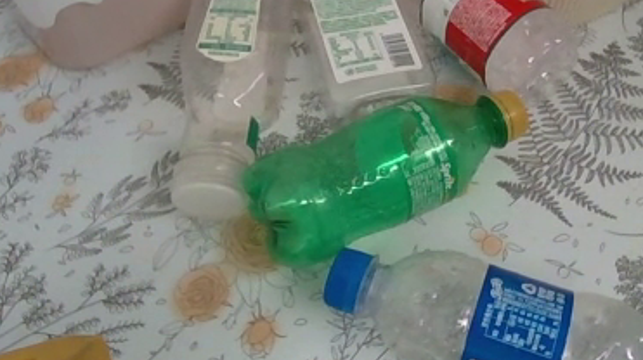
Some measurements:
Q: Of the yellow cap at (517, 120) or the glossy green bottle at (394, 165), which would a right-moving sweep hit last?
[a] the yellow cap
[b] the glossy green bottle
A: [a]
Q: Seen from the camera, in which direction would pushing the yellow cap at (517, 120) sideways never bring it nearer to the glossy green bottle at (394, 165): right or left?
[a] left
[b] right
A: [b]
